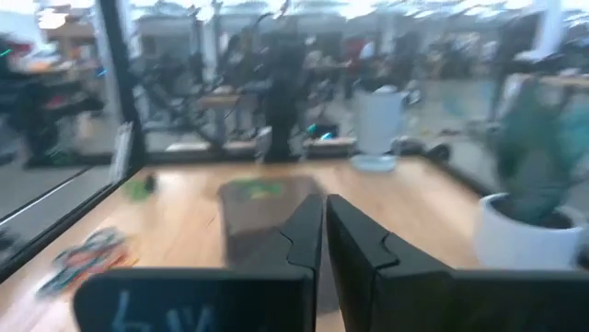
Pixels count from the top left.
From the jaws, how far left or right is the bin located at column 268, row 217 in cm? Use a full sentence.
Answer:
The left-right offset of the bin located at column 268, row 217 with respect to the end effector is 4.9 cm left.
how far do the fingers have to go forward to get to the bin located at column 268, row 217
(in cm) Use a full sentence.
Answer:
The remaining forward travel before the fingers are even with the bin located at column 268, row 217 is 29.6 cm.
